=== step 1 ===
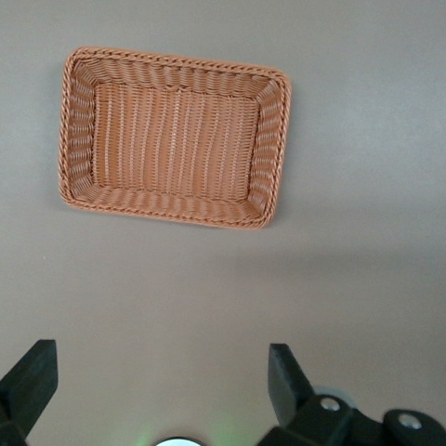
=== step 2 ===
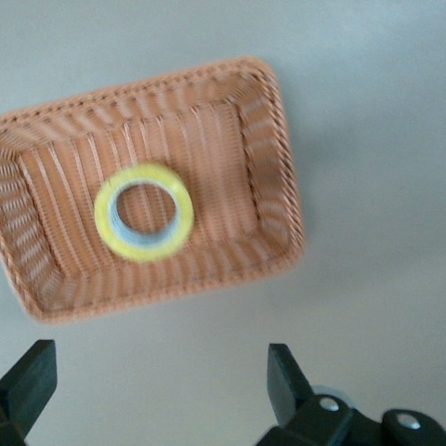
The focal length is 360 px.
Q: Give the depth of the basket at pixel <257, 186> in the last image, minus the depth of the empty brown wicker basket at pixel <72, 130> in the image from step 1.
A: -11.5 cm
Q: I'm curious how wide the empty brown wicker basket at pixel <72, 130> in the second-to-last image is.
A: around 24.5 cm
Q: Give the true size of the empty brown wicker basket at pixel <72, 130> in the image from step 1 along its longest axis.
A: around 34.4 cm
